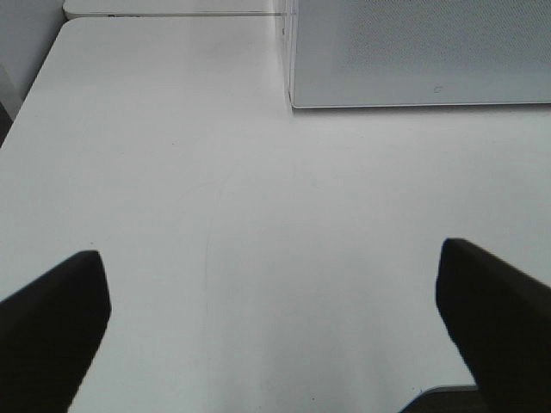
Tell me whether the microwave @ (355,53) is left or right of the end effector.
right
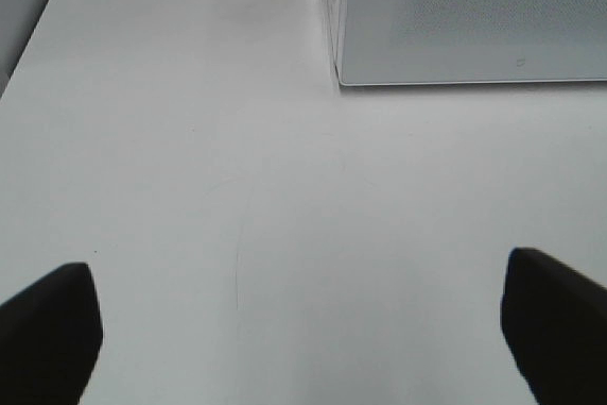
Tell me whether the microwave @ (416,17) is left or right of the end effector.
right
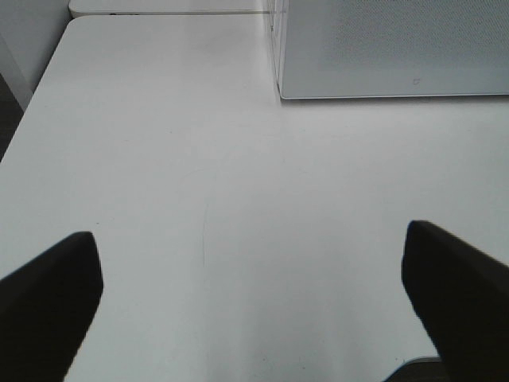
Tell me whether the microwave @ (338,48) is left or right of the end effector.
right
